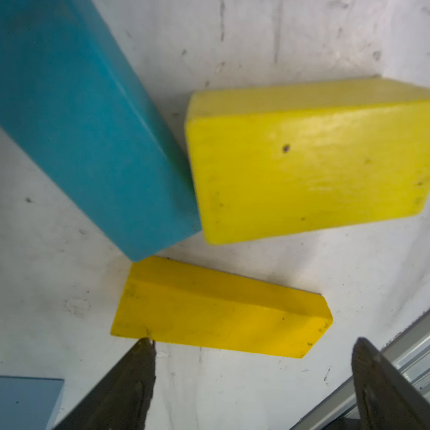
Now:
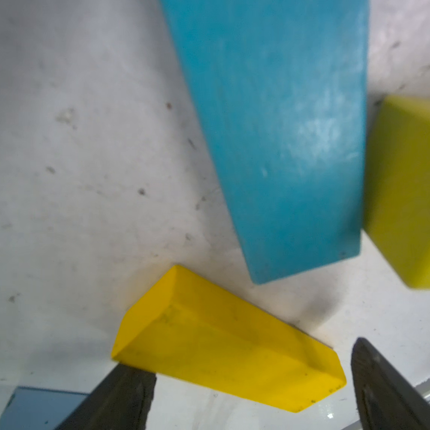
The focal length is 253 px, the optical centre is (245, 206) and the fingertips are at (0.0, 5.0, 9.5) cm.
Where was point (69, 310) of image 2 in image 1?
[10, 303]
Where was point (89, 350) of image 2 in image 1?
[40, 337]
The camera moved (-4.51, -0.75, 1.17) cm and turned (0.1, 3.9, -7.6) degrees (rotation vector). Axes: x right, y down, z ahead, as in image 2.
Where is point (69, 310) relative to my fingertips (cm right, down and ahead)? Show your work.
Match in image 1: (10, 303)
Lens distortion: small
With the camera's turn undone = (10, 303) rotated by (-0.1, -3.9, 7.6) degrees = (-36, 275)
Parallax in x = -36 - 69 = -105 px
Pixels from centre = -36 - 245 = -281 px
Depth = (focal length × move right - pixels from centre × move ahead) / parallax = (253 × (-4.51) - (-281) × 1.17) / (-105) = (-1141.03 - (-328.77)) / (-105) = -812.26 / (-105) = 7.7 cm
Right of the camera ≈ -5.4 cm
Down from the camera ≈ 3.0 cm
Offset = (right, down, depth) - fingertips = (-5.4, 3.0, 7.7) - (0.0, 5.0, 9.5) = (-5.4, -2.0, -1.8) cm
Between the fingers? no
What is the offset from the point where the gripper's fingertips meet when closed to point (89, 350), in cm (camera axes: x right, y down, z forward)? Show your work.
Match in image 1: (40, 337)
Lens distortion: small
With the camera's turn undone = (40, 337) rotated by (-0.1, -3.9, 7.6) degrees = (-7, 315)
Parallax in x = -7 - 89 = -96 px
Pixels from centre = -7 - 245 = -252 px
Depth = (focal length × move right - pixels from centre × move ahead) / parallax = (253 × (-4.51) - (-252) × 1.17) / (-96) = (-1141.03 - (-294.84)) / (-96) = -846.19 / (-96) = 8.8 cm
Right of the camera ≈ -5.5 cm
Down from the camera ≈ 4.7 cm
Offset = (right, down, depth) - fingertips = (-5.5, 4.7, 8.8) - (0.0, 5.0, 9.5) = (-5.5, -0.3, -0.7) cm
Between the fingers? no
